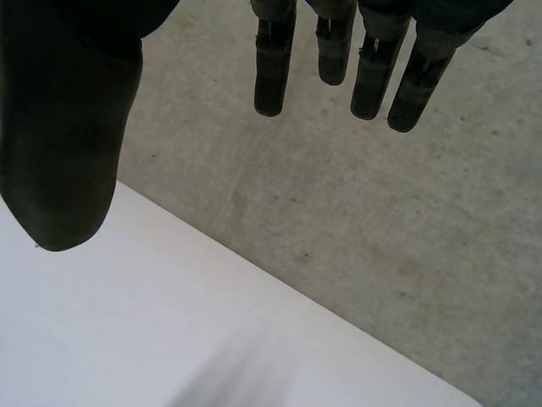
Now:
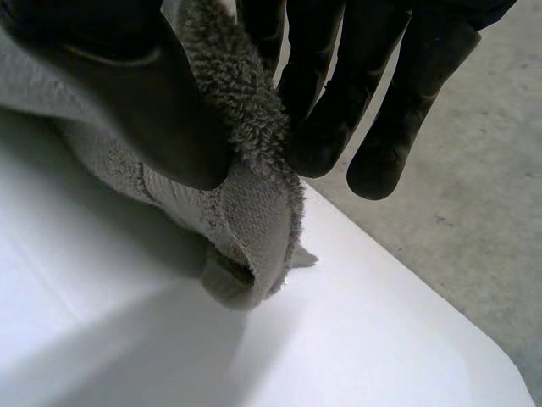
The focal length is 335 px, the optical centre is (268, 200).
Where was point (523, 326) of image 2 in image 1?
[496, 380]
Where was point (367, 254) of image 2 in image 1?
[345, 345]
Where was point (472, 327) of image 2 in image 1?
[453, 390]
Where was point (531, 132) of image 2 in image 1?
[458, 209]
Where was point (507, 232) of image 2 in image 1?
[461, 297]
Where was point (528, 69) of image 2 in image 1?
[442, 159]
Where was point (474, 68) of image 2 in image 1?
[400, 161]
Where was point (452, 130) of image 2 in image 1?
[394, 214]
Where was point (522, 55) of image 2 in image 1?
[435, 148]
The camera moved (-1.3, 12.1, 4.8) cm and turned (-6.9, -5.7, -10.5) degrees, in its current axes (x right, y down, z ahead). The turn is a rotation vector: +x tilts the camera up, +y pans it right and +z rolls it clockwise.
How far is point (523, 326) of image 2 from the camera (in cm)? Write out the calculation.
In image 1: (496, 380)
Lens distortion: small
Corrected for the turn = (496, 380) rotated by (6.9, 5.7, 10.5) degrees = (497, 382)
Parallax in y = 382 - 326 = 56 px
Pixels from centre = 382 - 200 = 182 px
Depth = (focal length × move down - pixels from centre × move ahead) / parallax = (335 × 12.1 - 182 × 4.8) / 56 = (4053.5 - 873.6) / 56 = 3179.9 / 56 = 56.8 cm
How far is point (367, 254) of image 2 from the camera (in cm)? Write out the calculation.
In image 1: (345, 345)
Lens distortion: small
Corrected for the turn = (345, 345) rotated by (6.9, 5.7, 10.5) degrees = (353, 316)
Parallax in y = 316 - 254 = 62 px
Pixels from centre = 316 - 200 = 116 px
Depth = (focal length × move down - pixels from centre × move ahead) / parallax = (335 × 12.1 - 116 × 4.8) / 62 = (4053.5 - 556.8) / 62 = 3496.7 / 62 = 56.4 cm
